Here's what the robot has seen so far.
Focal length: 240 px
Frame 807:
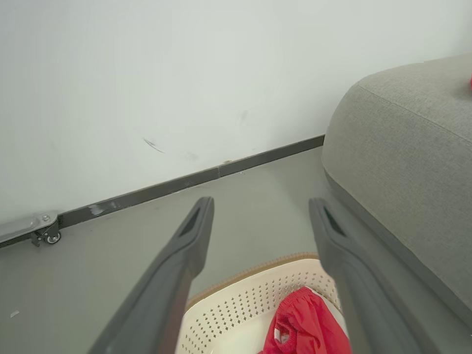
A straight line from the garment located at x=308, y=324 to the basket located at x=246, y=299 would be eleven centimetres long.
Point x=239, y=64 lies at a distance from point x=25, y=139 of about fifty-two centimetres.
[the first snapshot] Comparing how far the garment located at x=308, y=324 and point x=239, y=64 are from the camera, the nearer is the garment located at x=308, y=324.
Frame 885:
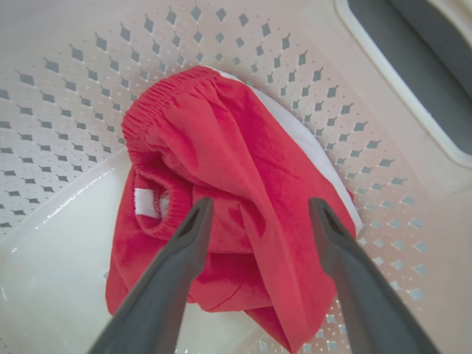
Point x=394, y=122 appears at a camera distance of eleven centimetres.
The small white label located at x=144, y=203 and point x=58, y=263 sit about fourteen centimetres from each other.
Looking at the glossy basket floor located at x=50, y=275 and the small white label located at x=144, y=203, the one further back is the glossy basket floor.
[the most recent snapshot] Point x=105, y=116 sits eighteen centimetres from the camera.
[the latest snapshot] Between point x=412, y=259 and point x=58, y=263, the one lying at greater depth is point x=58, y=263.
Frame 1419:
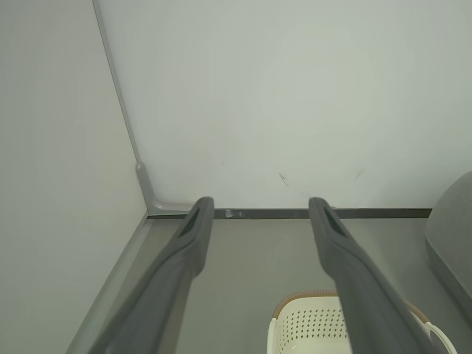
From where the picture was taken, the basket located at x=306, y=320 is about fifty-one centimetres away.
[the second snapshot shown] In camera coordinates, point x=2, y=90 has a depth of twelve centimetres.
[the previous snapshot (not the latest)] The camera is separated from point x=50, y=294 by twenty-four centimetres.
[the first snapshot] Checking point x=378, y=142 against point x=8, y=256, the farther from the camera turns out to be point x=8, y=256.
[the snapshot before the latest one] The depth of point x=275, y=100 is sixteen centimetres.
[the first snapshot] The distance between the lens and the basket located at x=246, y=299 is forty-three centimetres.
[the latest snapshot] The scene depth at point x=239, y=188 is ninety centimetres.
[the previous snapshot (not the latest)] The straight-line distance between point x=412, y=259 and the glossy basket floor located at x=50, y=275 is thirty centimetres.
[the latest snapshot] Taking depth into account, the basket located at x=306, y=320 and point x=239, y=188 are forty-nine centimetres apart.
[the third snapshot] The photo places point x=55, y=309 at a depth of fifty-three centimetres.
